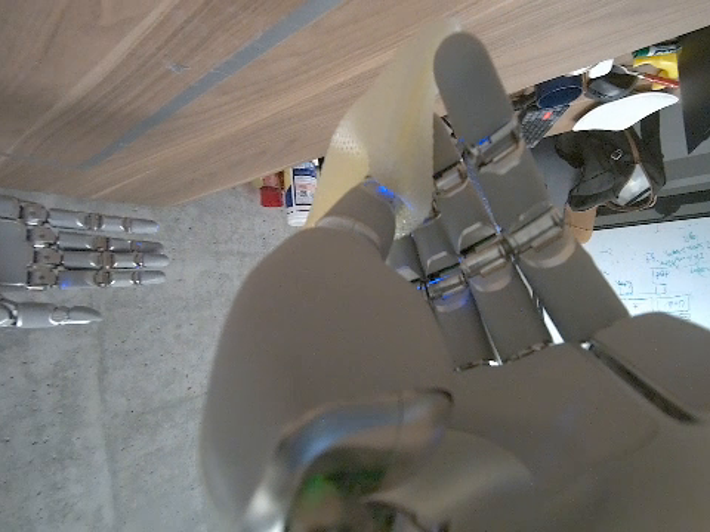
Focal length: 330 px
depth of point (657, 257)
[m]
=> Roughly 1.418 meters.
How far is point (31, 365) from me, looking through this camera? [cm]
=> Roughly 75.4 centimeters.
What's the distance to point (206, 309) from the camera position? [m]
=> Roughly 1.047 meters.
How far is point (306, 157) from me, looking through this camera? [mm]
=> Roughly 659 millimeters.
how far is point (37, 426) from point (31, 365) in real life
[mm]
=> Roughly 114 millimeters.
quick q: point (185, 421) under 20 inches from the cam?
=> No.
